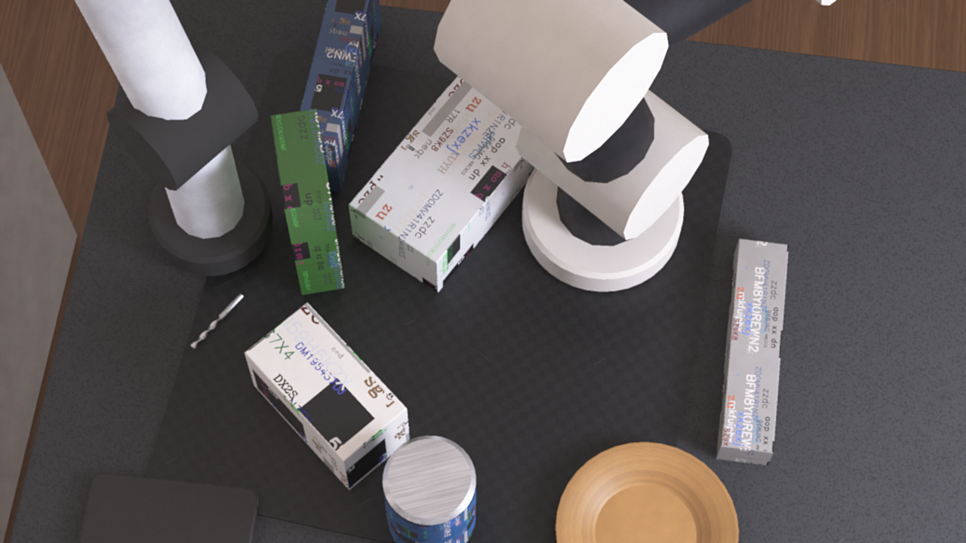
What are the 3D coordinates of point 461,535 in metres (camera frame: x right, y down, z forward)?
(-0.018, 0.217, 1.546)

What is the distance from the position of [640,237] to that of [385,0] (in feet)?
3.320

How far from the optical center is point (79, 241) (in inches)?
95.48

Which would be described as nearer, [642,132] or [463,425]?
[642,132]

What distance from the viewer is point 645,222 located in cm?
158.0

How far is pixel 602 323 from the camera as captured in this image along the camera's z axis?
1668 mm

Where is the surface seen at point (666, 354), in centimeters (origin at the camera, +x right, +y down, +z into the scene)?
(16.1, 7.3, 165.6)

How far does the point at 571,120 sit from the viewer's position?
4.071ft

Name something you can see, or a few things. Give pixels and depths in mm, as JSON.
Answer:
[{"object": "box", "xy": [341, 78], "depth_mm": 1663}]

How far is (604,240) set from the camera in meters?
1.651

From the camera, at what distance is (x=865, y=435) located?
1.629 m

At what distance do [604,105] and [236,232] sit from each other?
500 millimetres

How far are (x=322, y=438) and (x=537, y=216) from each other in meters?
0.289

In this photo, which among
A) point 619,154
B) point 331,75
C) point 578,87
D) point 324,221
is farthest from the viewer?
point 331,75

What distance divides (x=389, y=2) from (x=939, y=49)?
748 millimetres

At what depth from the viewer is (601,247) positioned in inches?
65.32

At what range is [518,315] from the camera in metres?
1.670

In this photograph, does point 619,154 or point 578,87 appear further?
point 619,154
